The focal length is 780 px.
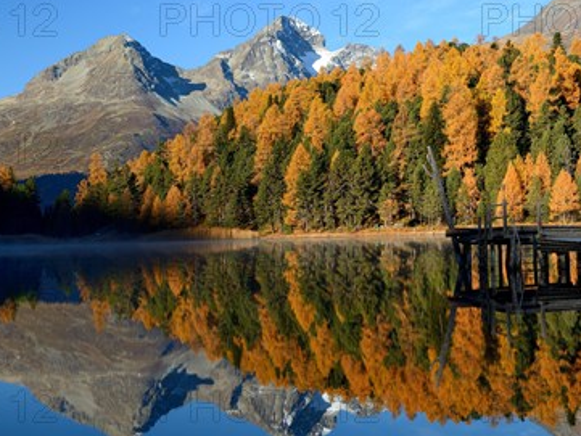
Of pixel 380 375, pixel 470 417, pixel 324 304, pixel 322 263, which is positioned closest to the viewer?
pixel 470 417

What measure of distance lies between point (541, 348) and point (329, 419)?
729 cm

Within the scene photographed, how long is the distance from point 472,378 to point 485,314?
9196 mm

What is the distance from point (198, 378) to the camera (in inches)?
802

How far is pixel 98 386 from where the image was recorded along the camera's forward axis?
20.1m

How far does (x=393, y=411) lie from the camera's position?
16.2 meters

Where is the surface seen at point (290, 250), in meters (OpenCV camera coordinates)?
(0.01, 3.09, 74.81)

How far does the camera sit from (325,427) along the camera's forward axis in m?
15.6

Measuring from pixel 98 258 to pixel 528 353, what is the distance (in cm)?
6368

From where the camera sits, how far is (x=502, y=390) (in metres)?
16.7

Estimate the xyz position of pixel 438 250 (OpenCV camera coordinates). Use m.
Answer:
(11.97, 2.60, 62.46)

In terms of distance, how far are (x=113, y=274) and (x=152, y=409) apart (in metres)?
37.5

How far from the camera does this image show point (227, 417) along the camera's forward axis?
1675cm

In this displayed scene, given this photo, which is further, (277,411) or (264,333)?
(264,333)

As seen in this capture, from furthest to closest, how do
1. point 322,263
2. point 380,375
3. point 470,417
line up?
point 322,263 → point 380,375 → point 470,417

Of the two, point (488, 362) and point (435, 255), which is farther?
point (435, 255)

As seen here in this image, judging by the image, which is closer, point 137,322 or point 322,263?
point 137,322

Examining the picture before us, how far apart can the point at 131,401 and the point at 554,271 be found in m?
32.4

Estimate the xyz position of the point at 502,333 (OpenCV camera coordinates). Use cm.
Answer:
(624, 340, 2272)

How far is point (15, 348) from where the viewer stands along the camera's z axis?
978 inches

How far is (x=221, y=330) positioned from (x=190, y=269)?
2791cm

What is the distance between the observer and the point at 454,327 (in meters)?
24.3

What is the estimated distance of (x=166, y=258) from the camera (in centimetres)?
7190
